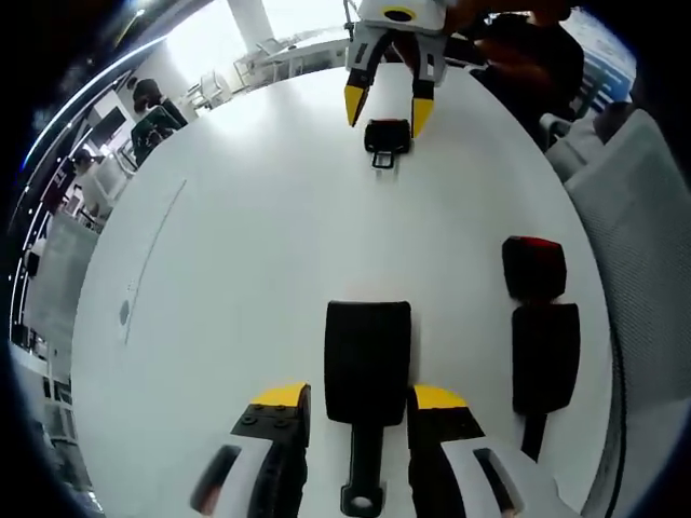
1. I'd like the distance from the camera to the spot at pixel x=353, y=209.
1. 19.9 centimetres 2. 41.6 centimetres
1. 19.9 centimetres
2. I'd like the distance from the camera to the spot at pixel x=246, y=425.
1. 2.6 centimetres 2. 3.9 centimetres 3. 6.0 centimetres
3. 6.0 centimetres
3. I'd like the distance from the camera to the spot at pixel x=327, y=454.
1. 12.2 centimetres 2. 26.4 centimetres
1. 12.2 centimetres
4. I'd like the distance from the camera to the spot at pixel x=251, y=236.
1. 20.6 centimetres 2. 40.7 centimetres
1. 20.6 centimetres
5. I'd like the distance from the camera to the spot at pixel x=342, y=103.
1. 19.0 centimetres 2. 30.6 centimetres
2. 30.6 centimetres
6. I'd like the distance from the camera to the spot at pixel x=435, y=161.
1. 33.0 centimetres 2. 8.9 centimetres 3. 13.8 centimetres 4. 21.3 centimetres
4. 21.3 centimetres
